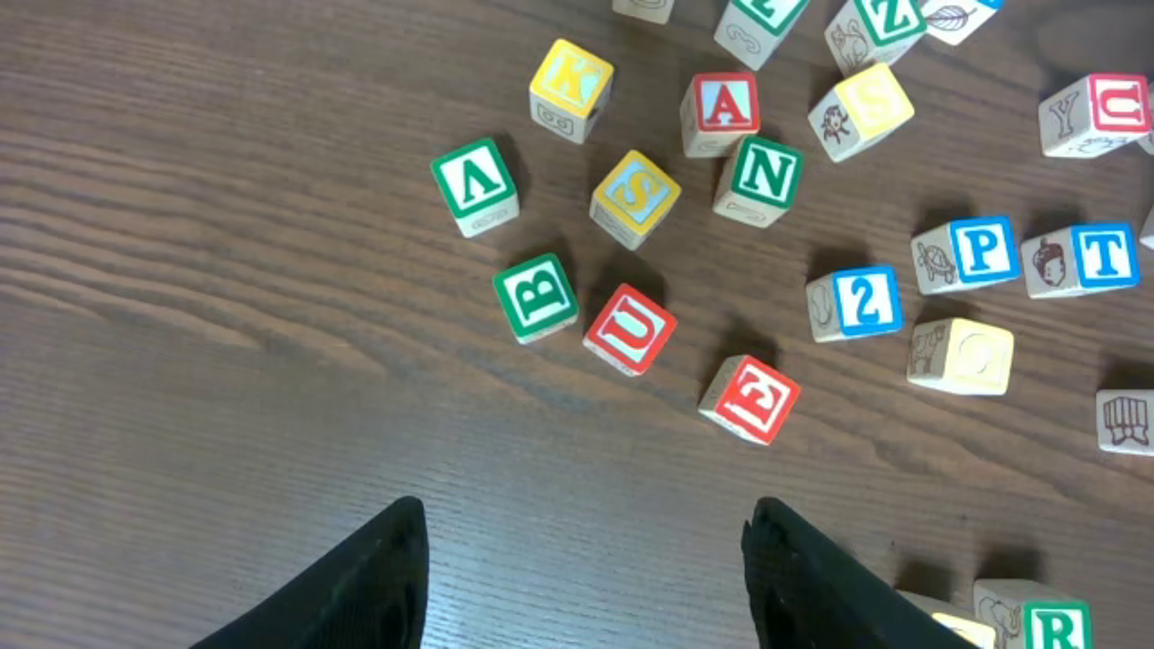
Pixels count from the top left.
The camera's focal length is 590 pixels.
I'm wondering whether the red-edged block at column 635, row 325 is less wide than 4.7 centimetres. Yes.
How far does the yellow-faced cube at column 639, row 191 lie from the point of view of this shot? 26.3 centimetres.
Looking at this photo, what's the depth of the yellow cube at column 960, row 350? 26.2 centimetres.
